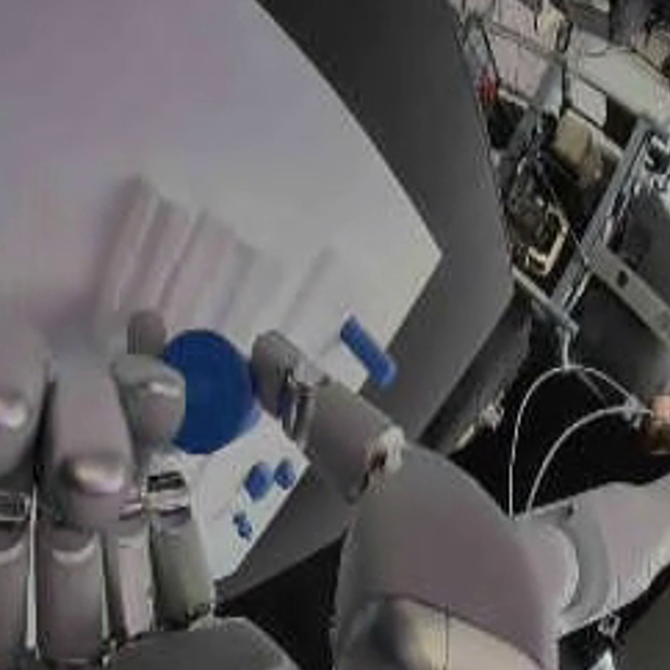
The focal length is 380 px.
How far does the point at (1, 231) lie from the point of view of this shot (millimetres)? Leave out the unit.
82

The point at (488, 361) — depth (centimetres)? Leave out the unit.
143.1

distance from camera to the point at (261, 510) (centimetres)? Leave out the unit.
35.9

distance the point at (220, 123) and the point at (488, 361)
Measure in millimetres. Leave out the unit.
1459

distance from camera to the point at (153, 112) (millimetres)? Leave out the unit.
107

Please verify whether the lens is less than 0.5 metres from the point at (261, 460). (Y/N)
Y

